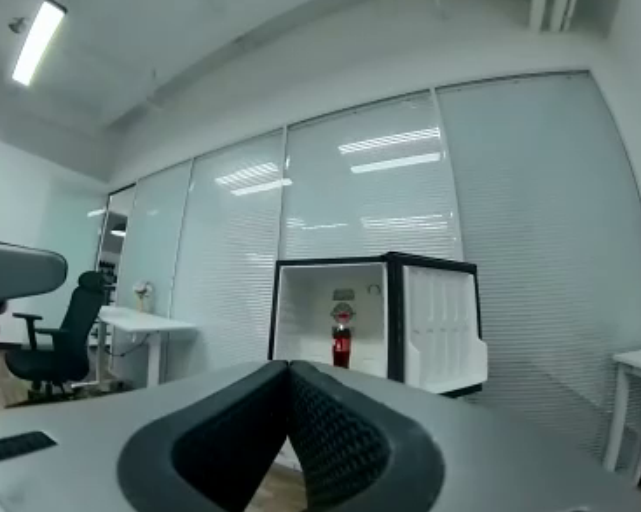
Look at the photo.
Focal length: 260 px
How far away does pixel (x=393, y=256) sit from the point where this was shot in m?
Approximately 0.79 meters.

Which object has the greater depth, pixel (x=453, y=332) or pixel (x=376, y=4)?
Pixel (x=376, y=4).

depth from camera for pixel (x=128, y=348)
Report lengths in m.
Approximately 2.24 meters.

